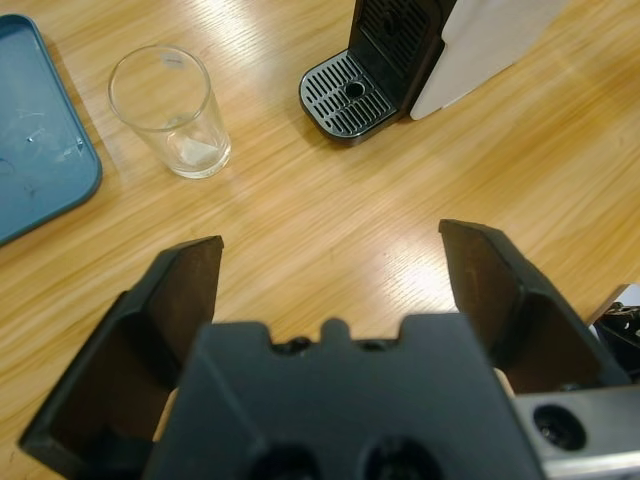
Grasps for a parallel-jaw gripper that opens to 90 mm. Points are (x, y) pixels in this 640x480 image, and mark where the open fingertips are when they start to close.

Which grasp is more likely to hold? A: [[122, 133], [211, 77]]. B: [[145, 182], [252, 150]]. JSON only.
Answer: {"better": "A", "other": "slips"}

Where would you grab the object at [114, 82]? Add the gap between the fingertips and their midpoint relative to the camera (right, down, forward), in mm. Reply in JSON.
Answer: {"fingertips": [[121, 137], [225, 90]], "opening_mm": 90, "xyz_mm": [-122, -117, 237]}

